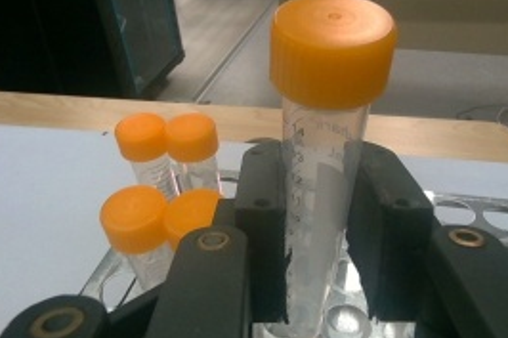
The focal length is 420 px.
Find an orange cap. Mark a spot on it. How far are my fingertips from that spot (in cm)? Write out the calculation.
Where the fingertips would meet: pixel (319, 205), depth ≈ 11.2 cm
Orange cap: pixel (132, 211), depth ≈ 12.8 cm
Ahead = object depth - fingertip depth = 12.8 - 11.2 = 1.6 cm
Right of the fingertips ≈ -5.6 cm
Down from the fingertips ≈ 0.3 cm
Total distance = √(ahead² + right² + down²) = √(1.6² + (-5.6)² + 0.3²) = 5.8 cm
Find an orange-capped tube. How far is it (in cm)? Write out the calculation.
Position in the image: (191, 138)
Edge pixels: (169, 154), (216, 152)
Apparent size = √((216 - 169)² + (154 - 152)²) = 47 px
True size ≈ 1.9 cm
Distance = focal length · true size / apparent size = 420 · 1.9 / 47 = 17.0 cm
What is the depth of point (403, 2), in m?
1.339
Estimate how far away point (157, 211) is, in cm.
12.8
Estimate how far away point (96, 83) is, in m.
1.458
